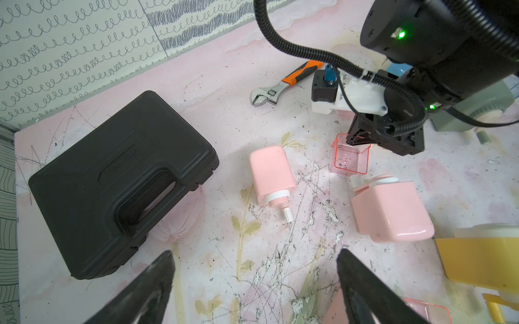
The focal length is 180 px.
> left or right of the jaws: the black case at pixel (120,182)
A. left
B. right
A
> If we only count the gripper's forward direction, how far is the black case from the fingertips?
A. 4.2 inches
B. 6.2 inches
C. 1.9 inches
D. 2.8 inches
B
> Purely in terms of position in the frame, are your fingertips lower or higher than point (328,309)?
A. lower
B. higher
B
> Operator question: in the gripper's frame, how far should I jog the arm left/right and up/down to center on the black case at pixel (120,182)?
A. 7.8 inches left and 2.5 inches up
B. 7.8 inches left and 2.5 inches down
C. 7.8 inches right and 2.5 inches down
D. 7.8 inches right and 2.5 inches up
B
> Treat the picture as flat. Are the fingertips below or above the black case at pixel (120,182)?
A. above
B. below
B
